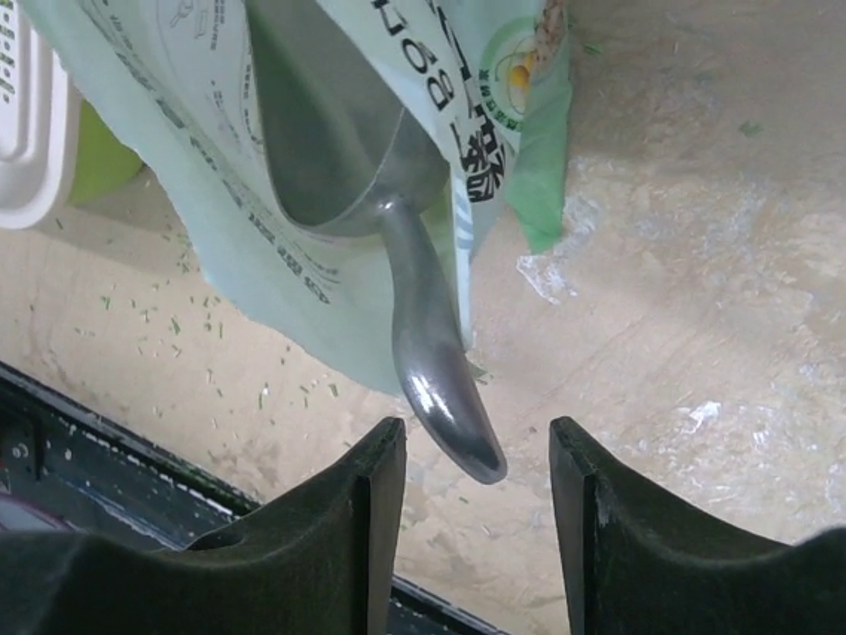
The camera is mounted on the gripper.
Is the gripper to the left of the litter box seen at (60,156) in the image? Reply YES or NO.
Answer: NO
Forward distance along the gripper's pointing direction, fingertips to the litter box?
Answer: ~20.6 centimetres
